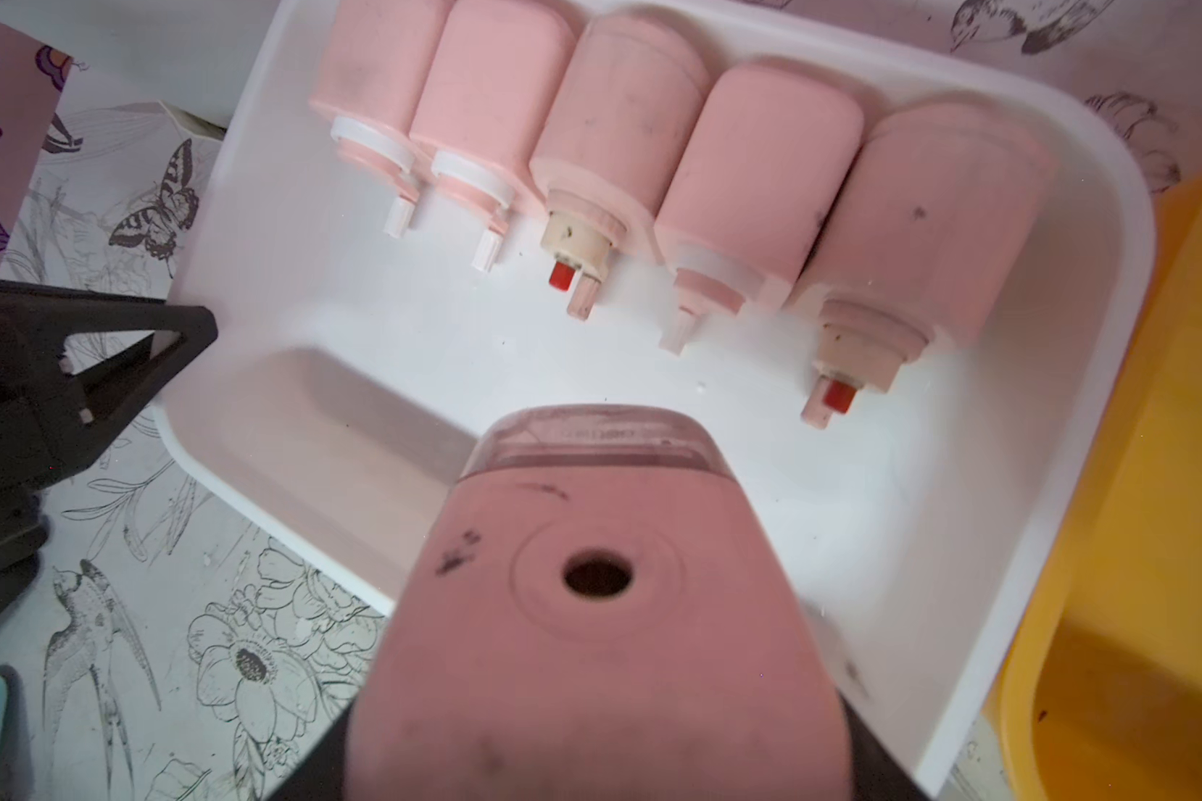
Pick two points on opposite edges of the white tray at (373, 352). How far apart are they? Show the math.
Actual span ~ 35.2 cm
Opposite edges: (211, 181), (1079, 469)
Apparent span = sqrt((1079 - 211)**2 + (469 - 181)**2) = 915 px
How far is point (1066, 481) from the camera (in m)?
0.146
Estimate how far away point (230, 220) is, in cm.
23.3
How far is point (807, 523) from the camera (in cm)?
22.6
